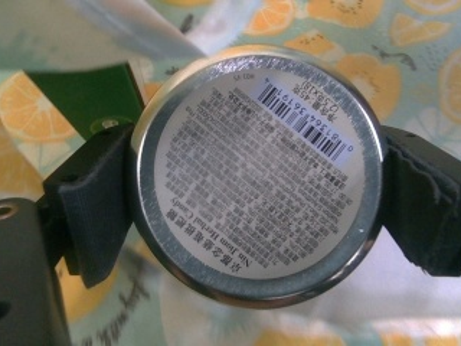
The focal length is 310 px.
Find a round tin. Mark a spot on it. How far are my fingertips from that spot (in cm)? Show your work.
Where the fingertips would meet: pixel (245, 159), depth: about 10.8 cm
Round tin: pixel (258, 140), depth: about 7.4 cm
Forward = object depth - fingertip depth = 7.4 - 10.8 = -3.4 cm
Right of the fingertips: about 0.2 cm
Down from the fingertips: about -0.3 cm
Distance = sqrt(forward^2 + right^2 + down^2) = sqrt((-3.4)^2 + 0.2^2 + (-0.3)^2) = 3.4 cm
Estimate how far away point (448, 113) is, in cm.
18.2
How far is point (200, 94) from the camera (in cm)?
7.3
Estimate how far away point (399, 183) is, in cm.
8.4
